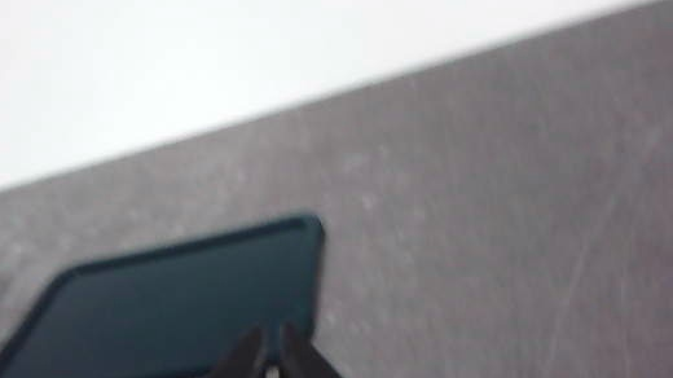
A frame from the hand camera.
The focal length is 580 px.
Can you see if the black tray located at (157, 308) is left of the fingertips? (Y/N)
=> Y
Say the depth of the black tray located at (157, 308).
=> Around 45.5 centimetres.
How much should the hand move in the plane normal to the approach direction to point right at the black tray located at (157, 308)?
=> 8.7 centimetres left, 16.9 centimetres down.
